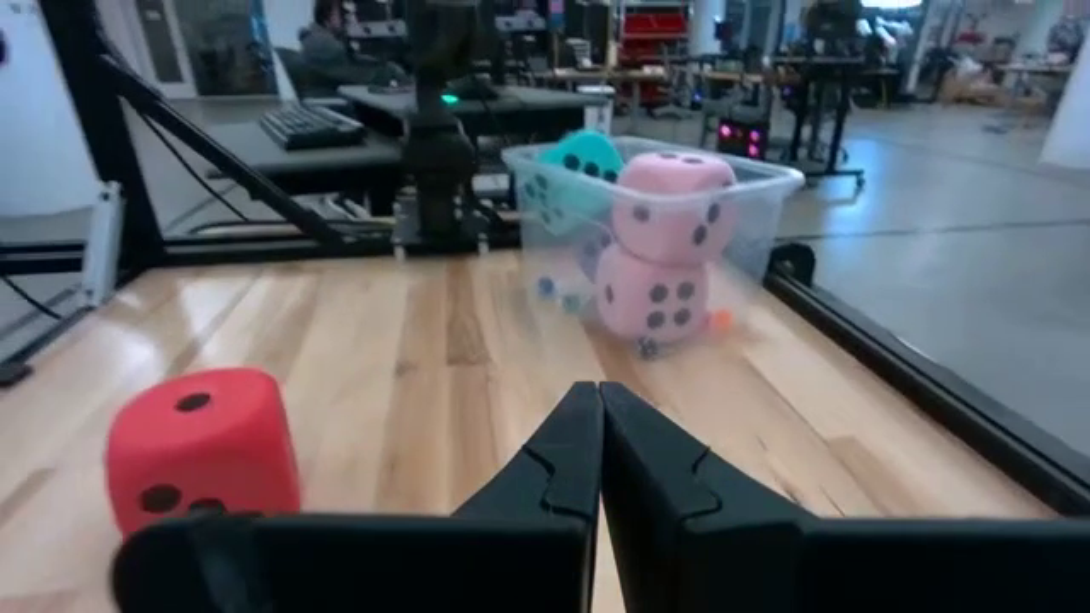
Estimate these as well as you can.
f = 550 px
If I push the red die @ (198, 448) from its left side, will it move toward the centre or away from the centre of the photo? Answer: toward the centre
Sweeping the red die @ (198, 448) away from the pink die @ (649, 295) means moving it which way in the image, left or right? Answer: left
Suppose a haze effect is added that grows stronger toward the top of the picture; which of the red die @ (198, 448) or the pink die @ (649, 295) looks hazier? Answer: the pink die
By the rule that equal-sized things look smaller with distance, which of two equal-sized objects at these positions would seem largest, the pink die @ (649, 295) or the red die @ (198, 448)? Answer: the red die
If a cord tied at the lens exactly reached the red die @ (198, 448), would it be too short for the pink die @ (649, 295)? Answer: yes
